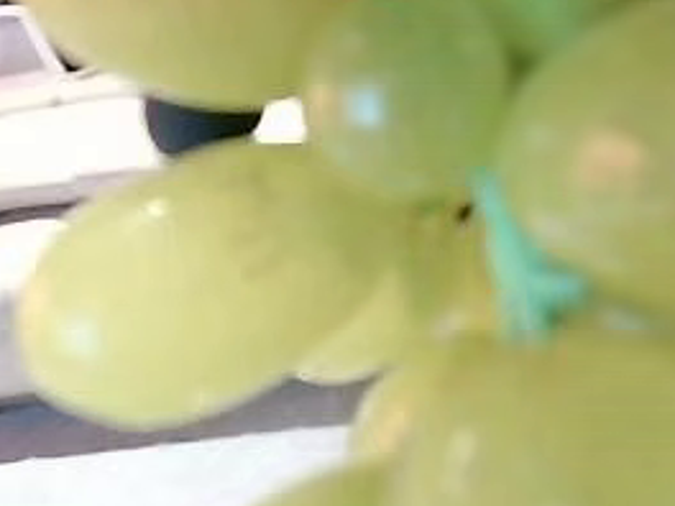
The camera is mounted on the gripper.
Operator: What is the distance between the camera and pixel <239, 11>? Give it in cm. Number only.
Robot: 7.5
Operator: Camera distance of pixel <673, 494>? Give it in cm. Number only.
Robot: 5.8
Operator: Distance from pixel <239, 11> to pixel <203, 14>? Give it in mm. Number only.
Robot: 3
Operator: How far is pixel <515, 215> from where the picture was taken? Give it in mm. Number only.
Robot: 71
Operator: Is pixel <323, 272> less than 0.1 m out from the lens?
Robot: Yes.
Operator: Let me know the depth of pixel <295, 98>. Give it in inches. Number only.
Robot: 3.2
